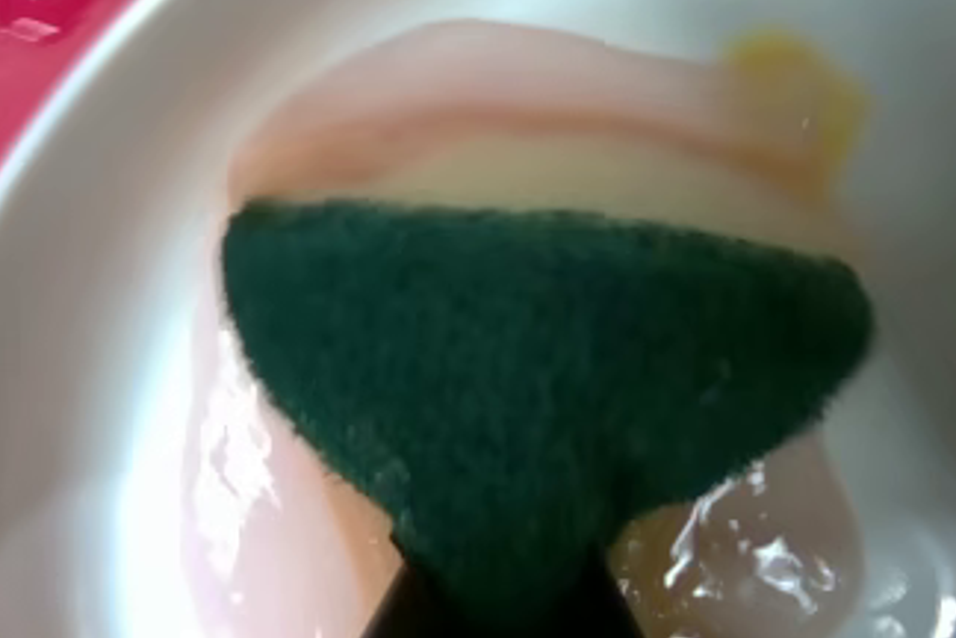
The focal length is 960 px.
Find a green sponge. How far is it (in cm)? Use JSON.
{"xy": [532, 367], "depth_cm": 7.5}
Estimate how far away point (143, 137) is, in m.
0.085
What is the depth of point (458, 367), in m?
0.075
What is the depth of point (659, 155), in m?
0.082
